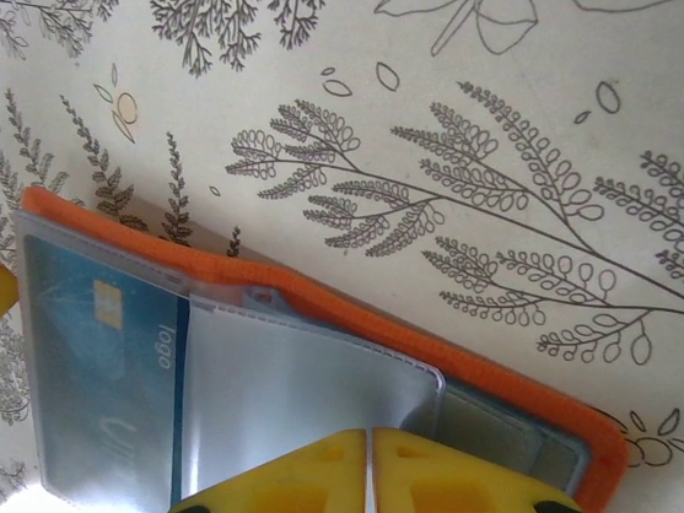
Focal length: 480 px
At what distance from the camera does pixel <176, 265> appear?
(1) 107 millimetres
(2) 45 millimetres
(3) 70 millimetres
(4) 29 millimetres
1
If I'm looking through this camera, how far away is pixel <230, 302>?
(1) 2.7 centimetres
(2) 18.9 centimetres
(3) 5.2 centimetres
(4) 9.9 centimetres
4
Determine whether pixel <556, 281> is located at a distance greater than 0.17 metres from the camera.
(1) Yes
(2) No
2
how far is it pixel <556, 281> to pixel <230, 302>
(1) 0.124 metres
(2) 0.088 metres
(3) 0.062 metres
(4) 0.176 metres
3
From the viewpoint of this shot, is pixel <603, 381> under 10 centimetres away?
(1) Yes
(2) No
1
